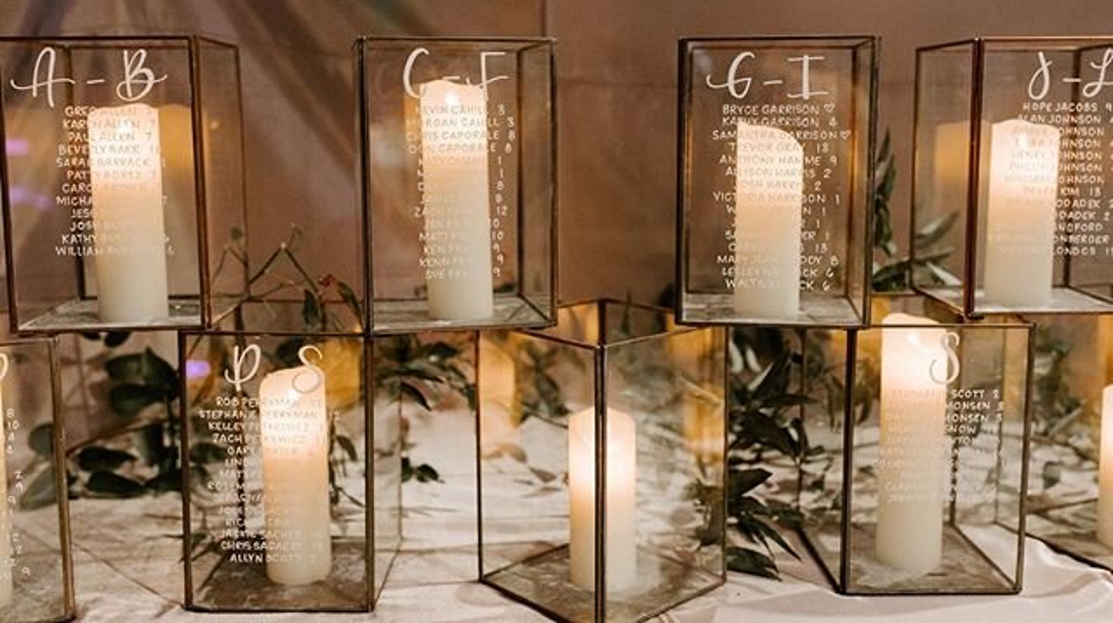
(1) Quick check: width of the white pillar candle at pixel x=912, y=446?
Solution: 0.05 metres
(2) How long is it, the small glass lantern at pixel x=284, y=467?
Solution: 0.26 metres
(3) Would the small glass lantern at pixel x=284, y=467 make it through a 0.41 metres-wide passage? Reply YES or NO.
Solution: YES
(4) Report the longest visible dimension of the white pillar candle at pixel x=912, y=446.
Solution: 0.21 metres
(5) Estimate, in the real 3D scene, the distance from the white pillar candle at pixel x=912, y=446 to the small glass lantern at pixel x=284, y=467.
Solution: 0.52 metres
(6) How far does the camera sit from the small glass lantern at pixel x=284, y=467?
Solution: 1.70 metres
